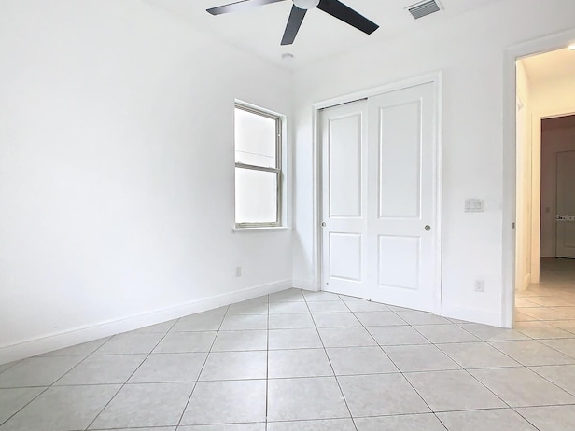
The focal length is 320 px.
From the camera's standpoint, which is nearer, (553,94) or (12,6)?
(12,6)

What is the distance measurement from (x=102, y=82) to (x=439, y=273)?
338 cm

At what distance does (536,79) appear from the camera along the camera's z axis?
421 centimetres

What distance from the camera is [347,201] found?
3.80 meters

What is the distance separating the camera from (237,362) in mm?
2089

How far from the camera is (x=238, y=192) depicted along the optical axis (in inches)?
146

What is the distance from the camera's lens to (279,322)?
2.86 meters

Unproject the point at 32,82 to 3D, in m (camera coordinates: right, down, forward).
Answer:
(-1.75, -0.91, 2.20)

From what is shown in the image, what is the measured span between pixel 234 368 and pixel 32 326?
57.0 inches

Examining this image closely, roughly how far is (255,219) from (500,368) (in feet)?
9.02

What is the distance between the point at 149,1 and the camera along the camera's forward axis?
2.75 m

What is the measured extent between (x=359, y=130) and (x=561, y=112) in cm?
287

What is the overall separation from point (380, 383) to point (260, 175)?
2.75 m

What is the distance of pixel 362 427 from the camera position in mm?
1430

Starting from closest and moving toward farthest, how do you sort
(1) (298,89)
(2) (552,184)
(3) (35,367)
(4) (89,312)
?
(3) (35,367)
(4) (89,312)
(1) (298,89)
(2) (552,184)

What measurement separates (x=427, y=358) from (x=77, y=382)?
2.18 metres

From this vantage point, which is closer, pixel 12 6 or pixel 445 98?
pixel 12 6

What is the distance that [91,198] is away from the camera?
8.08 ft

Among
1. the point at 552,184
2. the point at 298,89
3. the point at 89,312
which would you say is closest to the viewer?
the point at 89,312

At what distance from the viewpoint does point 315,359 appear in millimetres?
2111

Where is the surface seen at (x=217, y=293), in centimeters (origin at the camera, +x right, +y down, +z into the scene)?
(-73, 83, 336)

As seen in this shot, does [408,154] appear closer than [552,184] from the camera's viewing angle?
Yes

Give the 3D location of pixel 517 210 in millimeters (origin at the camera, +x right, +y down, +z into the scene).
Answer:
(2952, -65, 4015)
